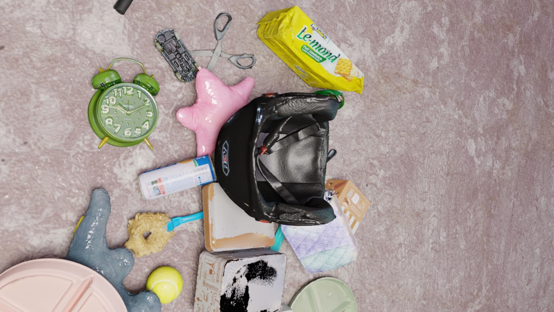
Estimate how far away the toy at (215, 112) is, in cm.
78.2
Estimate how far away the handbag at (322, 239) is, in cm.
87.4
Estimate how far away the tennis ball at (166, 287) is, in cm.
72.8
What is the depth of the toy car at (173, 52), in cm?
75.9
